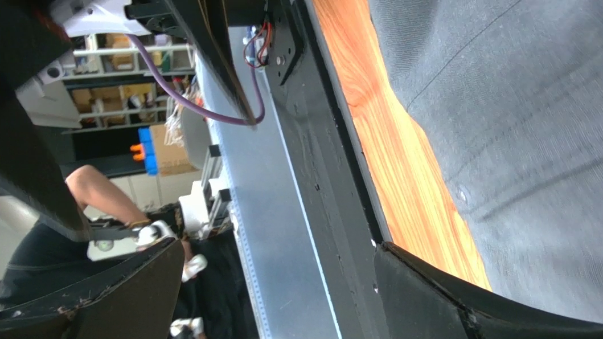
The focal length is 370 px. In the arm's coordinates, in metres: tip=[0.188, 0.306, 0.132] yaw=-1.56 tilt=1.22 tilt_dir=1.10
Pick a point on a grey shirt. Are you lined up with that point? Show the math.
Grey shirt: at (535, 128)
Going straight down, the gripper lands at: (468, 203)
Error right in the picture ~ 0.025 m
Error up in the picture ~ 0.044 m
Picture right, in the arm's axes = (cos(yaw), sin(yaw)) = (cos(-1.56), sin(-1.56)) = (0.011, -1.000)
Picture up, in the arm's axes = (-sin(yaw), cos(yaw)) = (1.000, 0.011)
Move = error right * picture right + error up * picture up = 0.025 * (0.011, -1.000) + 0.044 * (1.000, 0.011) = (0.044, -0.025) m
Target = tip + move = (0.188, 0.306) + (0.044, -0.025) = (0.232, 0.281) m
Distance to move = sqrt(0.044**2 + (-0.025)**2) = 0.051 m
Lined up (within 0.02 m)? 0.051 >= 0.02, so no
